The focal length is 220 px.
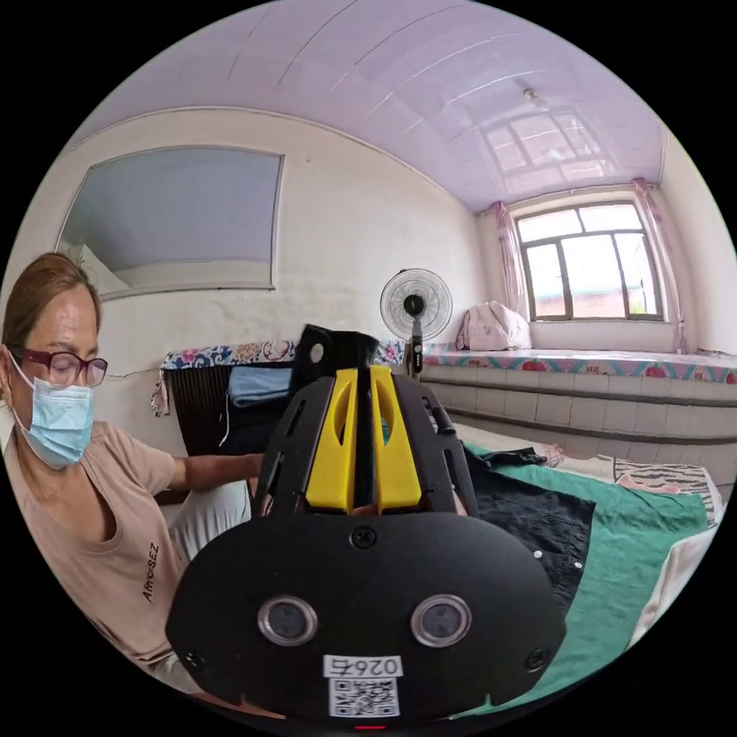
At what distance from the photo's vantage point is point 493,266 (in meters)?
2.96

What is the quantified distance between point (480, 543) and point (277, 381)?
106.8 cm

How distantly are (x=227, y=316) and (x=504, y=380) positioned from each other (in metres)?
1.96

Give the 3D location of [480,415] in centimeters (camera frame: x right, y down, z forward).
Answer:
(84.3, 32.1, 152.0)

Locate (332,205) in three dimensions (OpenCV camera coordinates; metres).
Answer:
(-0.328, -1.466, 1.540)

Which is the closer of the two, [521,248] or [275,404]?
[275,404]

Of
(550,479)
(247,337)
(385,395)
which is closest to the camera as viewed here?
(385,395)

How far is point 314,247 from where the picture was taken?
4.965ft

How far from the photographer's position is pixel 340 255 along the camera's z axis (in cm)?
164.5

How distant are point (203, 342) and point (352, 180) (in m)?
1.97

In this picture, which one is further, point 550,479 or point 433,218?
point 433,218

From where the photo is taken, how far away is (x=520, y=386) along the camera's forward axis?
4.222ft

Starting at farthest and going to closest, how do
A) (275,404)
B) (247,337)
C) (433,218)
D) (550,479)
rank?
(433,218), (247,337), (275,404), (550,479)

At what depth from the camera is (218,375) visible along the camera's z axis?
1.20 m

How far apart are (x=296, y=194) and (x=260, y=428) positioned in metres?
1.77

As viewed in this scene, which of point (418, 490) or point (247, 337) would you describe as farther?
point (247, 337)

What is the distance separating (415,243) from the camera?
2107 millimetres

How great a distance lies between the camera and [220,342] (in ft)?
4.01

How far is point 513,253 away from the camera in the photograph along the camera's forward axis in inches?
102.42

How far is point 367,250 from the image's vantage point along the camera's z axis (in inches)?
70.22

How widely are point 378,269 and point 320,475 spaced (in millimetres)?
2059

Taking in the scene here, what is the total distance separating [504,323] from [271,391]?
8.137 ft

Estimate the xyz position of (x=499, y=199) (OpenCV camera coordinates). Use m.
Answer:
(2.071, -2.795, 2.416)
